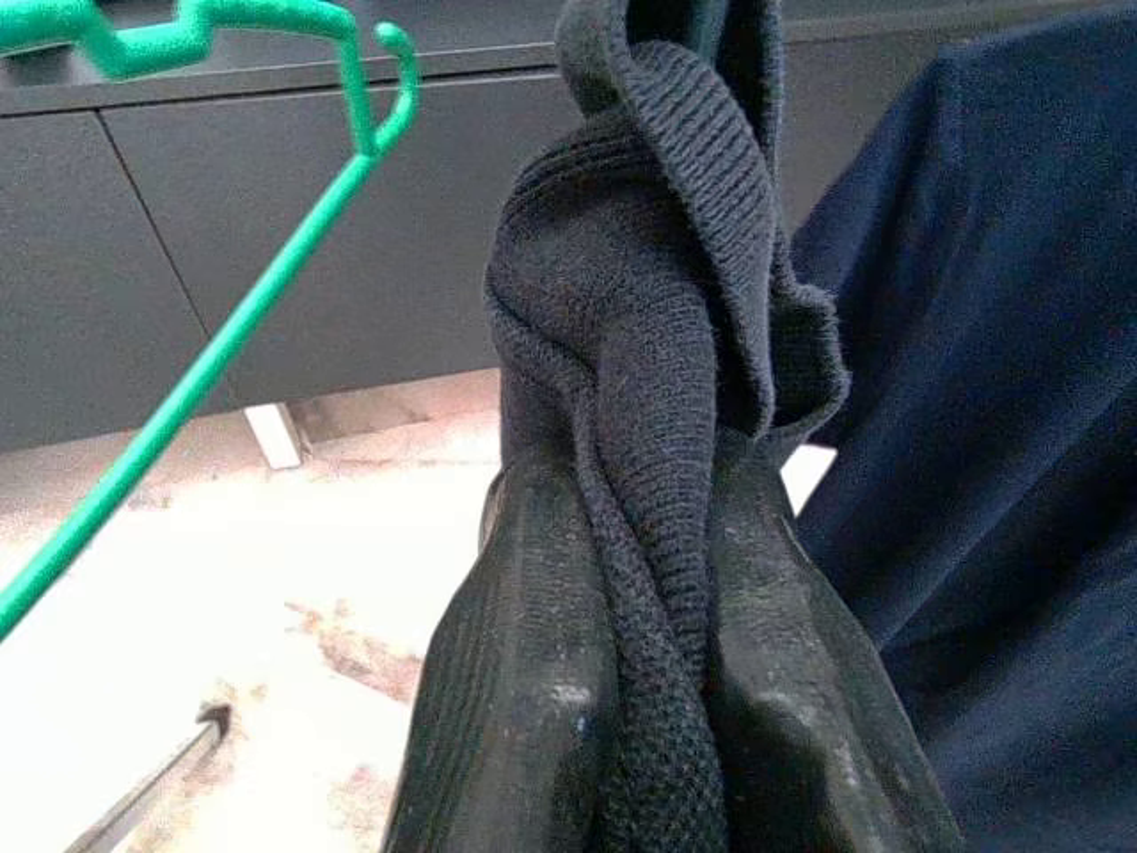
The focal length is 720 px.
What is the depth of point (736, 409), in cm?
8.3
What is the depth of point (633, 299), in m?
0.076
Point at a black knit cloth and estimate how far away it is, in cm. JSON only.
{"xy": [652, 320], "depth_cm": 7.4}
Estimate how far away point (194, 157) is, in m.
0.502
